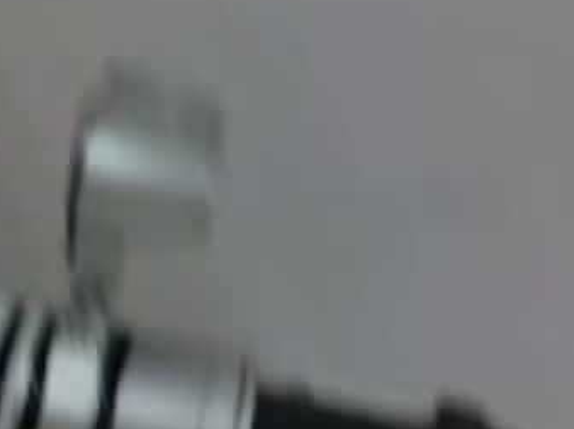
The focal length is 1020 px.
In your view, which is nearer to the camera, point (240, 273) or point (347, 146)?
point (347, 146)

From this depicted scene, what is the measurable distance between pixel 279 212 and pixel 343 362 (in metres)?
0.124

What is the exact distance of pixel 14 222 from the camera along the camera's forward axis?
1224 millimetres

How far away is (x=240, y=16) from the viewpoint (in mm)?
700

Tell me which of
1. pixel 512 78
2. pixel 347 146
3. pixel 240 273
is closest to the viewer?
pixel 512 78

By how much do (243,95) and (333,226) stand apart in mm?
115

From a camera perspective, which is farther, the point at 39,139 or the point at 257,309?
the point at 39,139

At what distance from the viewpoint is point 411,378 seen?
0.711 m

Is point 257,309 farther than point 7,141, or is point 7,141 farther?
point 7,141

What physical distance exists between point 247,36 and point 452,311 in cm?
23.0

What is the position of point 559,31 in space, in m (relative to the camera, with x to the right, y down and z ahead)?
(0.126, -0.085, 0.496)

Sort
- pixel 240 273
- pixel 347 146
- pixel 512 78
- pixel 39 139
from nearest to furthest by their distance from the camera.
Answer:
pixel 512 78, pixel 347 146, pixel 240 273, pixel 39 139

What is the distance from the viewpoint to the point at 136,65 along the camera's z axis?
0.835 meters

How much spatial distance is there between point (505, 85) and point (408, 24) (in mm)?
70

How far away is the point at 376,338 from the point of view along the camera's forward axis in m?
0.727

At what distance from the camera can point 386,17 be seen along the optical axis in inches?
23.09

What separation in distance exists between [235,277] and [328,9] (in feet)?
0.977

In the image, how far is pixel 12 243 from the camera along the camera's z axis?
49.77 inches

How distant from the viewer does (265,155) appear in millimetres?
745

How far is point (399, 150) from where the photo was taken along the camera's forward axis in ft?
2.044

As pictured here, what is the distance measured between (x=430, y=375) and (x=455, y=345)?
4.5 centimetres

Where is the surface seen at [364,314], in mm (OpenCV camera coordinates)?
(54, 71, 725)

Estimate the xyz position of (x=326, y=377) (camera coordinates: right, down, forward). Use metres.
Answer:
(0.031, 0.128, 0.805)
